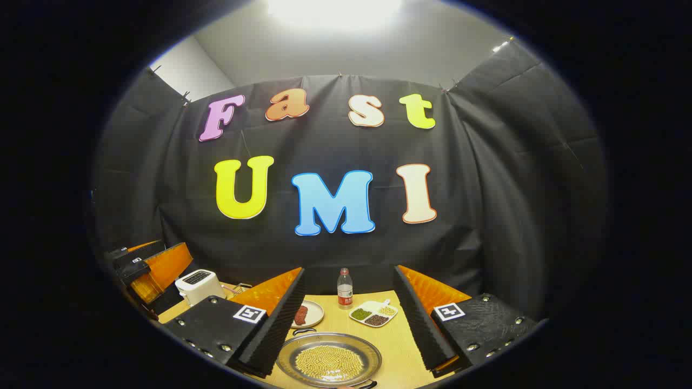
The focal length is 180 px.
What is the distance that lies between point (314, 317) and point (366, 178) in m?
0.70

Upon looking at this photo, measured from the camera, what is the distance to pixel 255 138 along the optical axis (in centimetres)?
70.3

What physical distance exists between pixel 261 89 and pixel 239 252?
1004 millimetres

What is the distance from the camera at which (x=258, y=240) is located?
2.245 ft

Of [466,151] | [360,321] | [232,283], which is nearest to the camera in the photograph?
[360,321]

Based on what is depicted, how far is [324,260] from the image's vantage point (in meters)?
0.72

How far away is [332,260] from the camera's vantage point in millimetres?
723

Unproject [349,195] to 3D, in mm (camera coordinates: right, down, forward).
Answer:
(11, -17, 746)

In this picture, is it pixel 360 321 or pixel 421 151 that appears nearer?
pixel 360 321

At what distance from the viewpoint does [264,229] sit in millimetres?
696

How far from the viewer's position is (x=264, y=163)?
706 millimetres

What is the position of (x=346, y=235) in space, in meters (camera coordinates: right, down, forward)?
(-0.001, 0.181, 0.734)

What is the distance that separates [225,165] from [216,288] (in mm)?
619

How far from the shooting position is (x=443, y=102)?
0.84 m

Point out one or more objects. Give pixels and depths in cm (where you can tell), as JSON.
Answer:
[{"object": "bottle", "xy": [344, 289], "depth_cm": 57.9}, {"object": "wooden table", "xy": [400, 346]}, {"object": "pot", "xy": [328, 361]}, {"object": "white toaster", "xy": [197, 283]}]

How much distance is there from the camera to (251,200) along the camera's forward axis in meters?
0.68

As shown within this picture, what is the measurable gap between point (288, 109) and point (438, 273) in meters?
1.21

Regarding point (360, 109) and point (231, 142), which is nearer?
point (231, 142)
